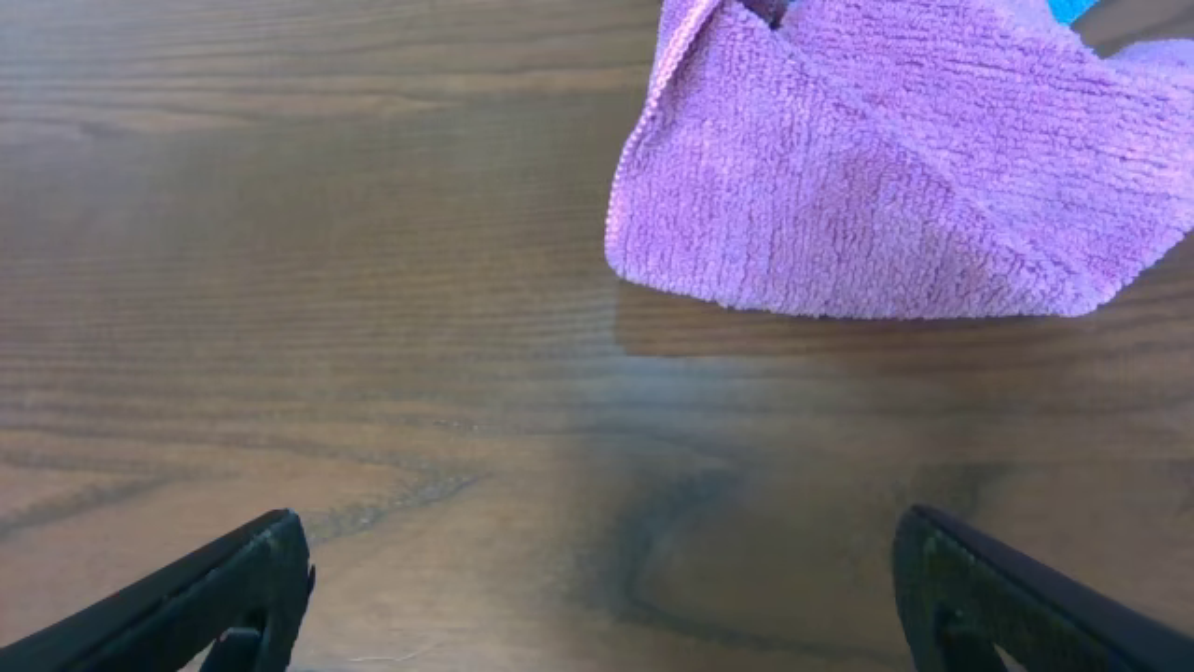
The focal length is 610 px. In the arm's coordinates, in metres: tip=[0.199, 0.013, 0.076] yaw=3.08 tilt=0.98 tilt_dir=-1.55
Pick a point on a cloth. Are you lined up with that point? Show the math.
Cloth: at (898, 161)
Going straight down, the gripper lands at: (630, 619)
Error right in the image ≈ 0.084 m
Error up in the image ≈ 0.111 m
Image right, in the arm's axes = (cos(yaw), sin(yaw)) = (cos(3.08), sin(3.08)) = (-0.998, 0.062)
Image up, in the arm's axes = (-sin(yaw), cos(yaw)) = (-0.062, -0.998)
Move = error right × image right + error up × image up = 0.084 × (-0.998, 0.062) + 0.111 × (-0.062, -0.998) = (-0.091, -0.106) m
Goal = tip + move = (0.199, 0.013) + (-0.091, -0.106) = (0.108, -0.093) m
Distance to move = √((-0.091)² + (-0.106)²) = 0.140 m
Lined up (within 0.02 m)? 0.140 ≥ 0.02, so no
